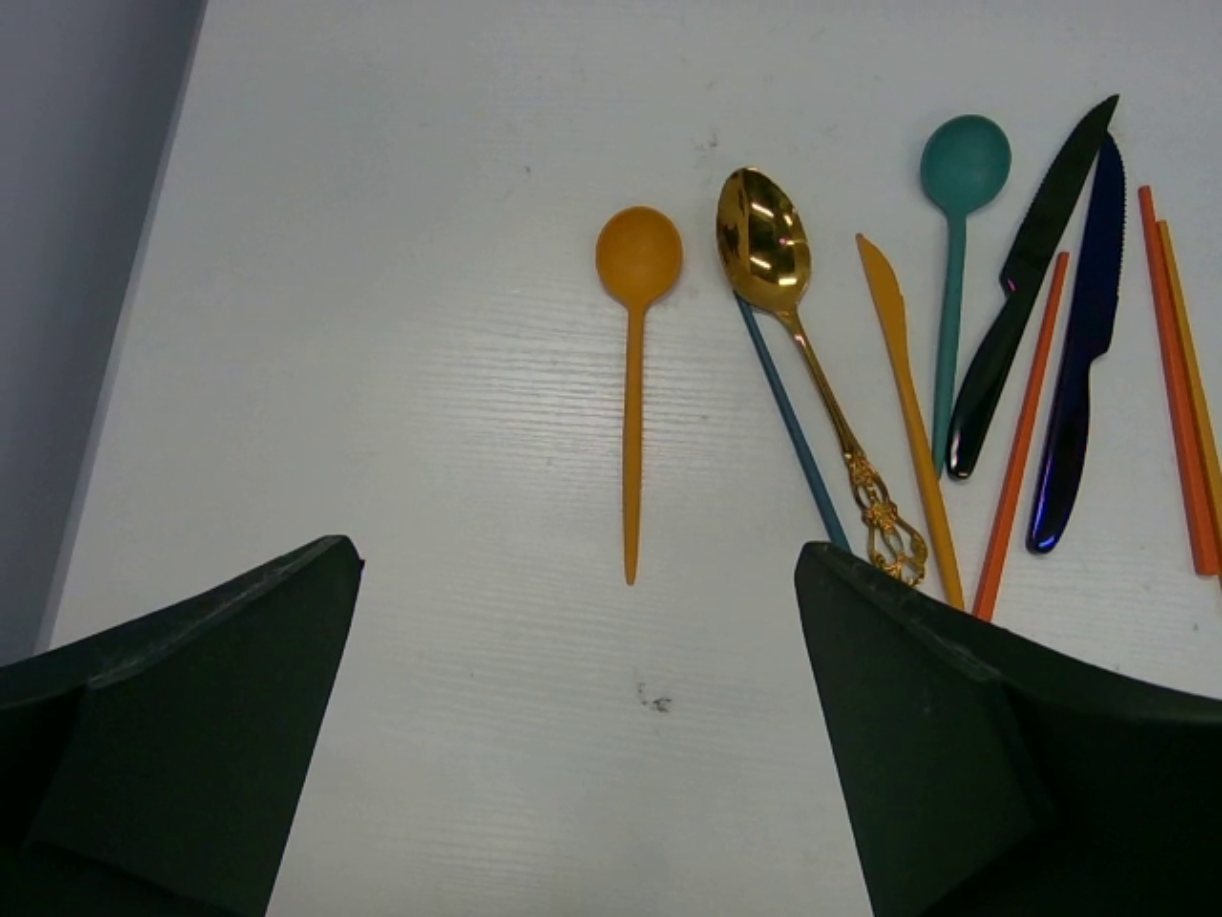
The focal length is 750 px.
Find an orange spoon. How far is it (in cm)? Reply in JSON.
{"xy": [638, 256], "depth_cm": 35.3}
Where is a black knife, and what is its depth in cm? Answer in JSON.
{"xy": [1037, 239], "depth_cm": 35.2}
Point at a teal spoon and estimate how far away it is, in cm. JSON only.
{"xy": [965, 163], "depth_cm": 35.2}
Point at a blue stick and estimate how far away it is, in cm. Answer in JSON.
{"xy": [821, 495], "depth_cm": 33.6}
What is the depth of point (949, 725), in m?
0.08
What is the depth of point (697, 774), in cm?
31.8
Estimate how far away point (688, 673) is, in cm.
32.7
